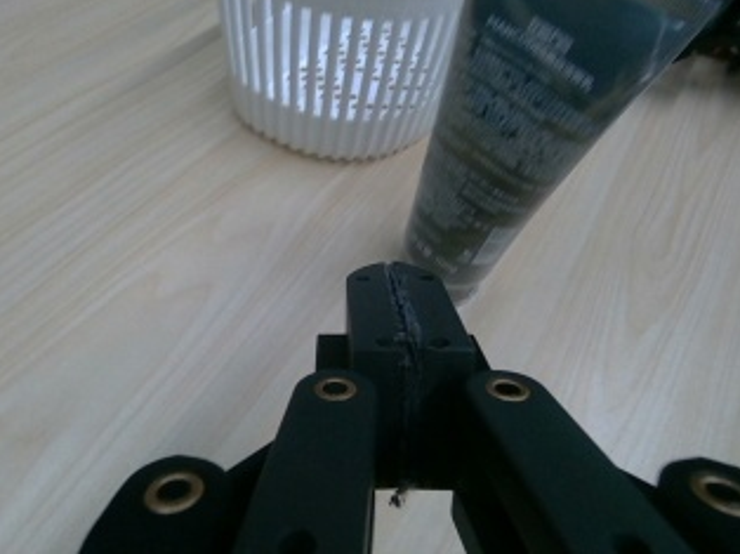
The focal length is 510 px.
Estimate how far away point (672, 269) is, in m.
0.257
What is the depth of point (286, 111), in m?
0.243
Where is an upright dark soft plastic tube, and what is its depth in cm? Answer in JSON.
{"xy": [529, 119], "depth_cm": 14.3}
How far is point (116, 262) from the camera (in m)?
0.219
